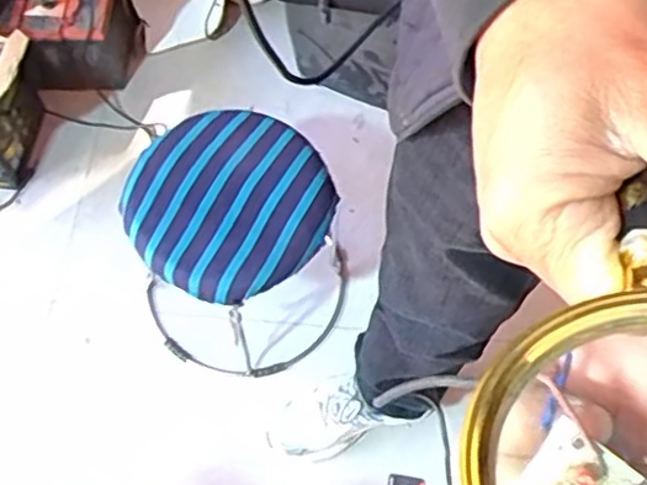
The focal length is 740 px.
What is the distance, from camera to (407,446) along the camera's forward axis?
1.155 m

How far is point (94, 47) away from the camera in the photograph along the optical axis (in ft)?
4.439

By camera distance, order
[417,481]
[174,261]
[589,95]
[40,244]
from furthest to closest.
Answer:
[40,244] > [417,481] > [174,261] > [589,95]

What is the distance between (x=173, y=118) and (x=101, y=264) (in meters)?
0.340

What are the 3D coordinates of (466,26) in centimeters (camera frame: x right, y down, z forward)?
(4.6, -6.9, 23.5)

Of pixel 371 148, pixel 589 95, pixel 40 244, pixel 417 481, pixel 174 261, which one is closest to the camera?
pixel 589 95

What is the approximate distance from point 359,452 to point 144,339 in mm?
397

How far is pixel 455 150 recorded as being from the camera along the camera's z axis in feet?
1.778

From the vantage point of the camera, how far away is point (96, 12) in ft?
4.357

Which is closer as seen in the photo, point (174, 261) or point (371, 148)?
point (174, 261)

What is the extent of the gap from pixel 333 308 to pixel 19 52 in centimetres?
66.5

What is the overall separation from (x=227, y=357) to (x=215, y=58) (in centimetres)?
64.1

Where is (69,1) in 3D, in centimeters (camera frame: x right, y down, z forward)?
(-46.0, -43.7, 133.4)

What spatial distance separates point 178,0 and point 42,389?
0.802 metres

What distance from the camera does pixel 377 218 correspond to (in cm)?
135.1

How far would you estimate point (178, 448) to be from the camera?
45.04 inches

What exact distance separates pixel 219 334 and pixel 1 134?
506 mm

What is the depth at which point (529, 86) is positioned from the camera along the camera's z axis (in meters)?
0.200

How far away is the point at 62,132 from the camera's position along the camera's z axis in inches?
54.74

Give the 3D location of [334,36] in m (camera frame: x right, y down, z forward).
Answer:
(0.020, -0.381, 1.361)

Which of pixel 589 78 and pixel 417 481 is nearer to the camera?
pixel 589 78

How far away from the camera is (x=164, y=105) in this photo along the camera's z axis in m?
1.439

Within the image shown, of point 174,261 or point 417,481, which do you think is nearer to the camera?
point 174,261
